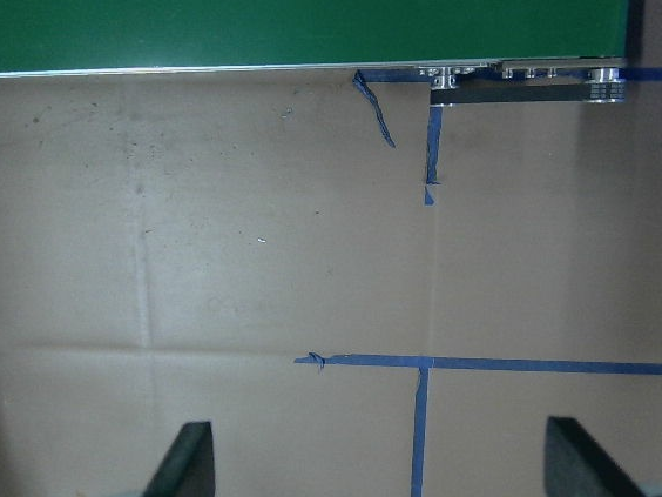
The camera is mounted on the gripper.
Camera-wise, the point at (222, 463) or the point at (365, 163), which is closer? Answer: the point at (365, 163)
How far does the camera sit from the point at (272, 127)? Answer: 43.4 cm
Range to the point at (218, 112)? Answer: 43.5 cm
Which has more distance from the camera: the point at (507, 228) or the point at (55, 483)? Answer: the point at (55, 483)
How far is the point at (25, 316) from where the picture was taken? Answer: 49.4 cm
